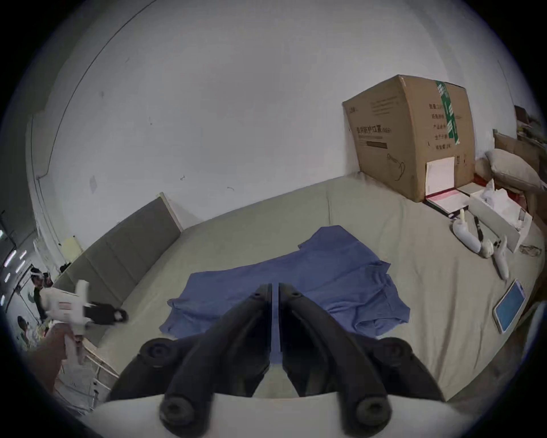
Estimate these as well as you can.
Prompt: Which lies at a shorter distance from the camera: point column 408, row 148 or point column 332, row 95?
Response: point column 408, row 148

Prompt: Does point column 219, row 212 appear deeper in the image than point column 268, row 140?
Response: Yes

Prompt: Could you estimate how far point column 251, row 76 is from the camera (metres)?
Response: 0.769

Prompt: Measure how far point column 408, row 148 and point column 317, row 144 are from each other. Answer in metres.
Response: 0.619

Prompt: camera to point column 209, row 241 distance pls
Answer in metres.
Response: 0.842

Prompt: Estimate the camera's range to point column 317, row 144. Answer in metres.
Response: 0.968

Prompt: How long would a straight line from point column 332, row 95 to point column 251, row 76 be (metres)?
Response: 0.537

